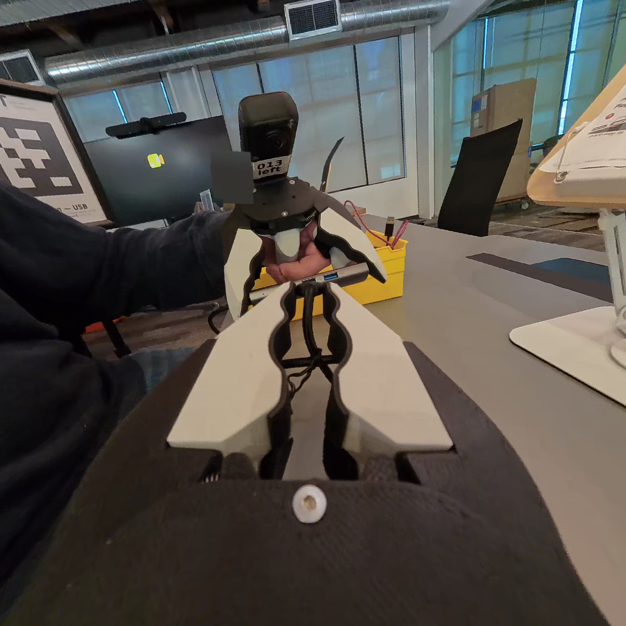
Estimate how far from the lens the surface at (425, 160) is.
4805 mm.
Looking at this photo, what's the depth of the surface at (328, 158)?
2333 mm.
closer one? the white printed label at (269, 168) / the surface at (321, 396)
The white printed label at (269, 168).
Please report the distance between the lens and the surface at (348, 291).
499 mm.
